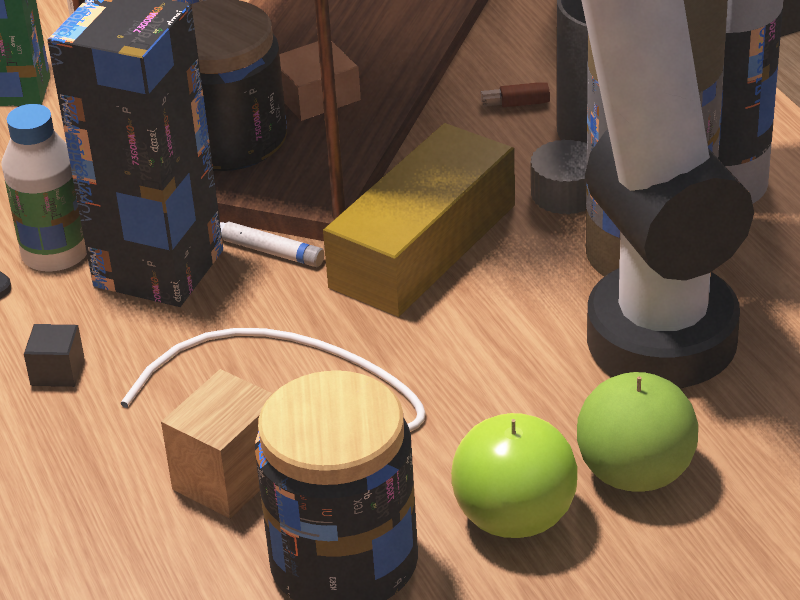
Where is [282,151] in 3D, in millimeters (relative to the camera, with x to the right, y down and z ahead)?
(-87, -110, 1525)

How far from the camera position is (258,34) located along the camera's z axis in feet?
4.805

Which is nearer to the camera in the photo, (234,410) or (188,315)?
(234,410)

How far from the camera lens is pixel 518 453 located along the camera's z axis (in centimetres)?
119.7

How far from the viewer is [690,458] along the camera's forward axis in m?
1.239

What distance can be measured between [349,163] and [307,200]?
5.2 cm

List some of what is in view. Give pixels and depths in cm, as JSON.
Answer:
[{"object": "bottle", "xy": [42, 191], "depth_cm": 141.3}]

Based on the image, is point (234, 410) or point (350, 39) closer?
point (234, 410)

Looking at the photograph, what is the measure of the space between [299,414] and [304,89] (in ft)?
1.451

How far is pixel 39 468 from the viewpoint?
1.303m

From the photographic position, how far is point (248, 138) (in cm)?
149.0

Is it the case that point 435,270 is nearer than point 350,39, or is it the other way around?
point 435,270

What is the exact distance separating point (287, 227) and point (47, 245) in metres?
0.169

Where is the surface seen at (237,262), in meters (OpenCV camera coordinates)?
(-0.115, -0.026, 1.454)

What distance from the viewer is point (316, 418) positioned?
1152 millimetres

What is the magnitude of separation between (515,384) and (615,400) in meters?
0.125

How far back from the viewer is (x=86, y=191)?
138.3cm

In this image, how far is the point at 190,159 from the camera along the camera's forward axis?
1383mm
